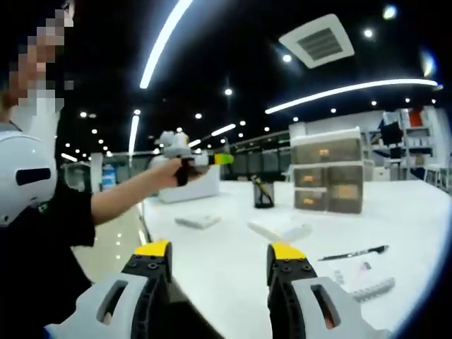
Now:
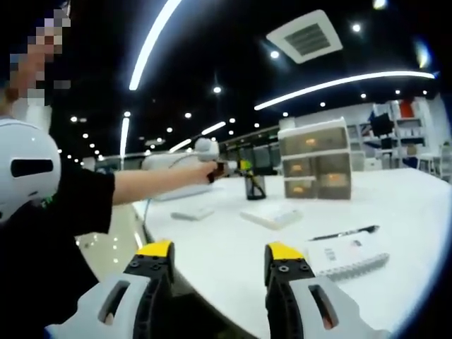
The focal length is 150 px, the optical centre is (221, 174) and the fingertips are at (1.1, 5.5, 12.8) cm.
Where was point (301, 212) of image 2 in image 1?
[310, 226]
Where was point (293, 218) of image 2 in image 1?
[302, 233]
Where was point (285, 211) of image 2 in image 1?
[294, 224]
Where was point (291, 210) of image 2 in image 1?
[300, 223]
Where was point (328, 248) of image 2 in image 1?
[337, 270]
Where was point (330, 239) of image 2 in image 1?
[340, 259]
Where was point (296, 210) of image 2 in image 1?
[306, 224]
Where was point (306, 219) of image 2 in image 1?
[315, 235]
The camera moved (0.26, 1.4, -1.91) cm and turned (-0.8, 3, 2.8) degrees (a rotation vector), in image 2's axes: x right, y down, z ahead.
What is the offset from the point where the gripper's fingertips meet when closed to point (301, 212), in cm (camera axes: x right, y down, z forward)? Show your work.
Match in image 1: (310, 226)
Lens distortion: too large to triangulate
Depth by eye ~ 30.1 cm
Right of the camera ~ 18.2 cm
Down from the camera ~ 8.8 cm
Offset = (right, down, depth) - fingertips = (18.2, 8.8, 30.1) - (1.1, 5.5, 12.8) = (17.1, 3.3, 17.3) cm
Between the fingers? no
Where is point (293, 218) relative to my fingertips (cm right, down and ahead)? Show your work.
Match in image 1: (302, 233)
Lens distortion: too large to triangulate
Depth by eye ~ 28.7 cm
Right of the camera ~ 15.5 cm
Down from the camera ~ 9.5 cm
Offset = (right, down, depth) - fingertips = (15.5, 9.5, 28.7) - (1.1, 5.5, 12.8) = (14.4, 4.0, 15.9) cm
Between the fingers? no
